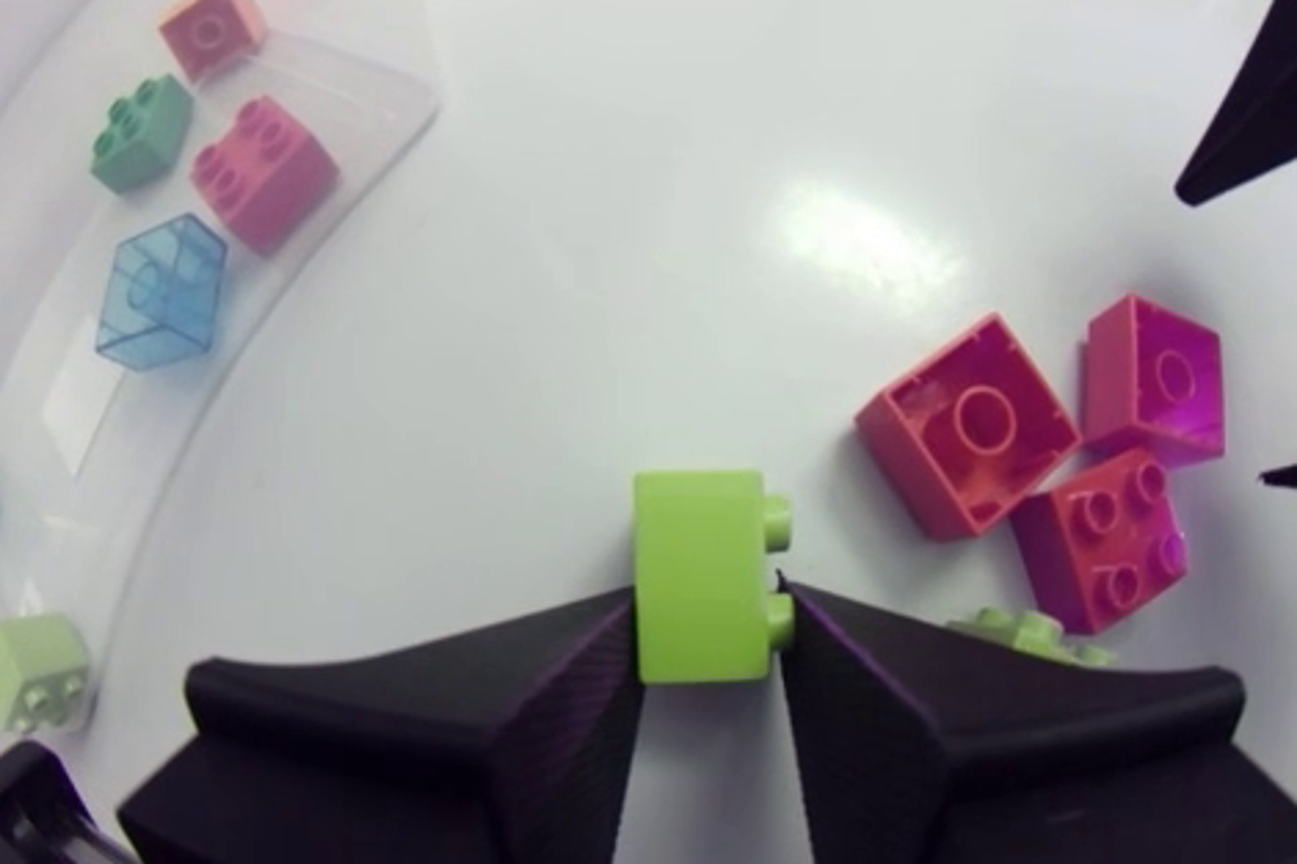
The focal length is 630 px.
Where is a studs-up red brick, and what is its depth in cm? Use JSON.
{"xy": [1099, 536], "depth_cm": 10.5}
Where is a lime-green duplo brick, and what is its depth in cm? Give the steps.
Position in the image: (713, 616)
Edge pixels: (710, 474), (717, 681)
Apparent size = sqrt((717 - 710)^2 + (681 - 474)^2) = 207 px
True size ≈ 3.1 cm
Depth = focal length * true size / apparent size = 630 * 3.1 / 207 = 9.4 cm
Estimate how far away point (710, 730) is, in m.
0.11
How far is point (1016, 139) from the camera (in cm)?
15.1
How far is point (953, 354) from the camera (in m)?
0.11
